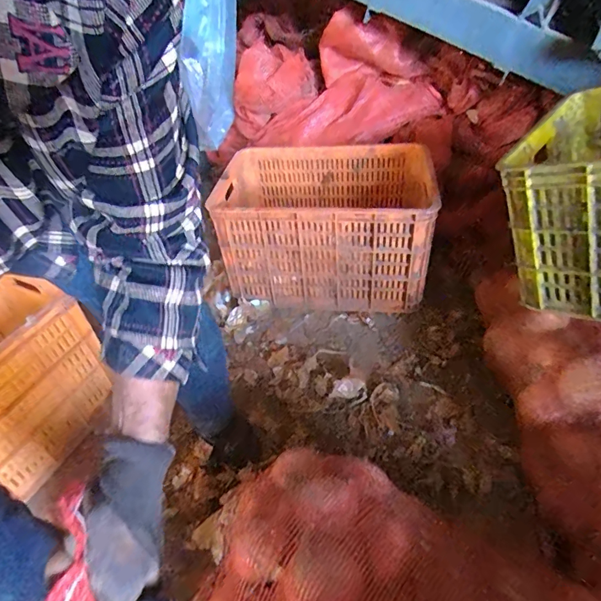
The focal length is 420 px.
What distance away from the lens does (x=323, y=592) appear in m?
0.454

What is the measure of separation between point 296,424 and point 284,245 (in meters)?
0.392

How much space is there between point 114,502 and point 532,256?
2.133 feet

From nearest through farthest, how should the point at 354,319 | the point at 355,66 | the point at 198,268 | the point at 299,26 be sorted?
the point at 198,268
the point at 354,319
the point at 355,66
the point at 299,26

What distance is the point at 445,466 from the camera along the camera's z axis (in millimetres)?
730

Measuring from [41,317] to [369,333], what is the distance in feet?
2.148

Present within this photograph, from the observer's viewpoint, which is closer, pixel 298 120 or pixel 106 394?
pixel 106 394

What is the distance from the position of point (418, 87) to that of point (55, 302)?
3.296ft

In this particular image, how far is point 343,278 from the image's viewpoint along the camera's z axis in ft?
3.203

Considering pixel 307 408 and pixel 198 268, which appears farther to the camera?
pixel 307 408

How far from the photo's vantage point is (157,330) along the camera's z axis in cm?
32.8

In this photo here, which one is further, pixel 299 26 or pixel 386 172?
pixel 299 26

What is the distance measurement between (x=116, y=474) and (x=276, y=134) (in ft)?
3.873

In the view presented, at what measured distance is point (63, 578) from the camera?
0.887 ft

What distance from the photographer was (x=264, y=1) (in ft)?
4.539

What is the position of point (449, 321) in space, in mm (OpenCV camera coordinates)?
(335, 48, 942)

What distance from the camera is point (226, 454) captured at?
0.744 m

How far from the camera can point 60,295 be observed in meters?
0.724

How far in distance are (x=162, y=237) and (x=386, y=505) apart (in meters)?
0.451

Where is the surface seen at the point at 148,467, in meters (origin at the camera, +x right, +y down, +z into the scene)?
(-0.113, 0.124, 0.309)

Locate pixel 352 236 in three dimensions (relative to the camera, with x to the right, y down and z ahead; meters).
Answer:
(0.111, -0.135, 0.888)

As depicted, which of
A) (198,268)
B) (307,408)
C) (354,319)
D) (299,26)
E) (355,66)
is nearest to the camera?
(198,268)

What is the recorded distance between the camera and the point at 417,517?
549 millimetres
